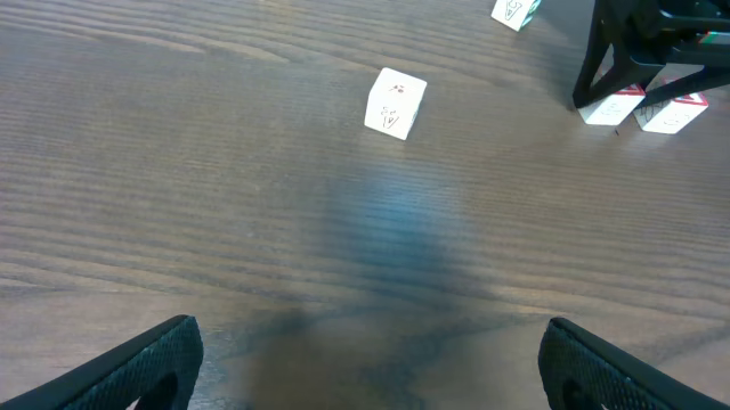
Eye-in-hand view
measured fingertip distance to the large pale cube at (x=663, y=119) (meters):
0.31
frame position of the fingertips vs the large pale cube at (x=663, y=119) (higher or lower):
lower
